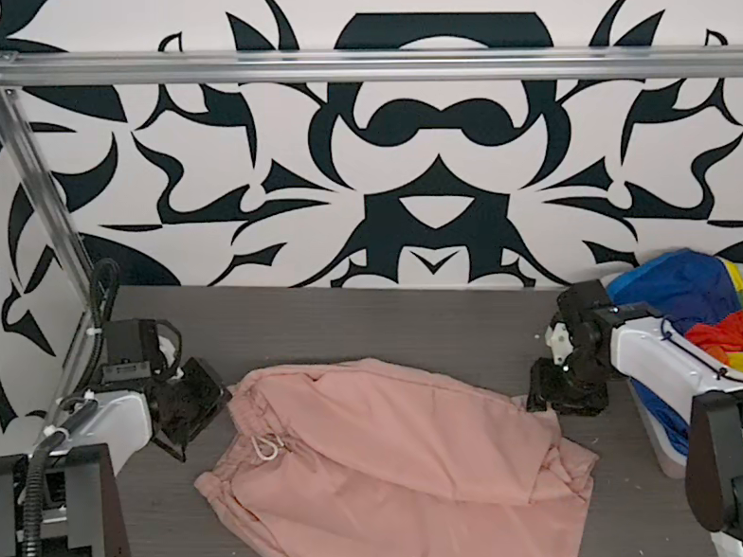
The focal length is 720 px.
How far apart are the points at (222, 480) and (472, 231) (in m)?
0.564
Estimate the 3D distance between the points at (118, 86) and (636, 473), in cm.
90.4
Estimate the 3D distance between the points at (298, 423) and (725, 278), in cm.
70.4
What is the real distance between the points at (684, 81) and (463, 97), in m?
0.309
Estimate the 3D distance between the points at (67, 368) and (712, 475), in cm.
101.8
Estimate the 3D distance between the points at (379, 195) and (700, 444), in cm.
67.7
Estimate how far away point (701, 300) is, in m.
1.108
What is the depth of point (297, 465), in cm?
99.2
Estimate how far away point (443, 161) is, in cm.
110.0
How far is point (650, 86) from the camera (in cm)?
101.5
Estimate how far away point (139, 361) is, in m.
0.796
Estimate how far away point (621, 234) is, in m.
1.209
